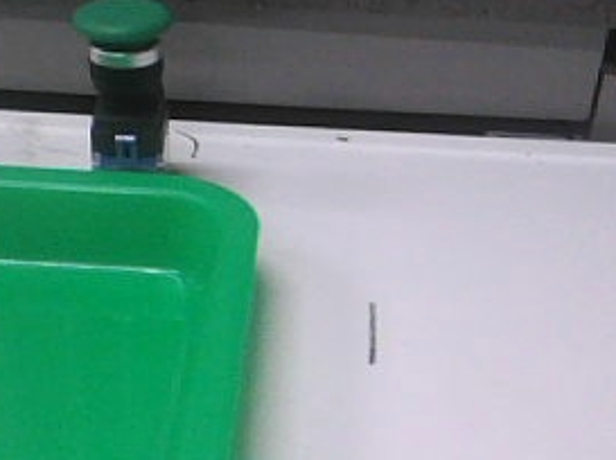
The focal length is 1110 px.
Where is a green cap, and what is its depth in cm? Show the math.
Position in the image: (116, 21)
Endpoints: (75, 22), (170, 22)
Size in pixels = 170 - 75 = 95 px
Physical size ≈ 3.5 cm
Depth = focal length · physical size / size in pixels = 1110 · 3.5 / 95 = 40.9 cm
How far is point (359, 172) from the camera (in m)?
0.493
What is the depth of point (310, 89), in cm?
52.6
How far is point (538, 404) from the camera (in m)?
0.366
